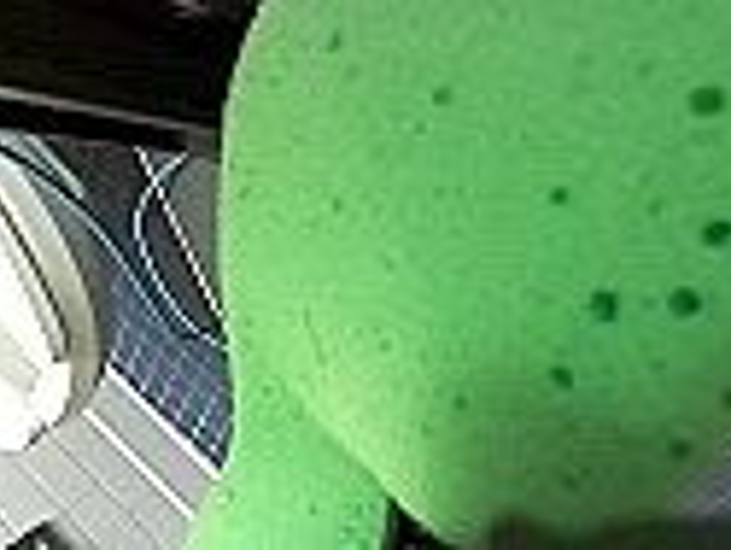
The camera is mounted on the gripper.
What distance separates the spot at pixel [172, 447] from the camera?
Answer: The depth is 1062 millimeters.
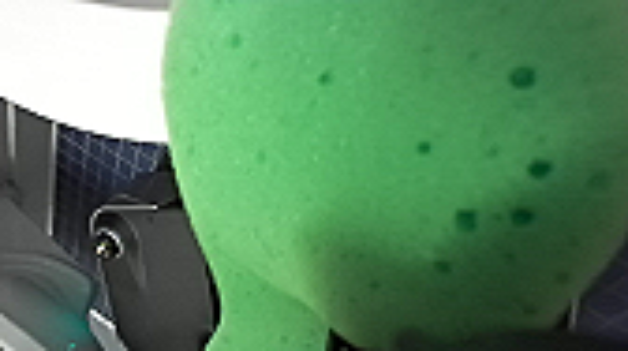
What distance separates the spot at pixel [69, 147] from the camera?
Answer: The depth is 892 millimeters.
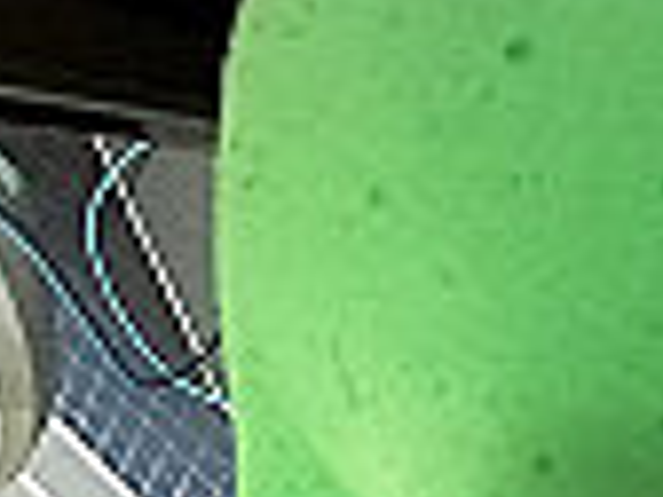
What distance separates the spot at pixel [161, 177] from the camera?
Answer: The depth is 534 millimeters.
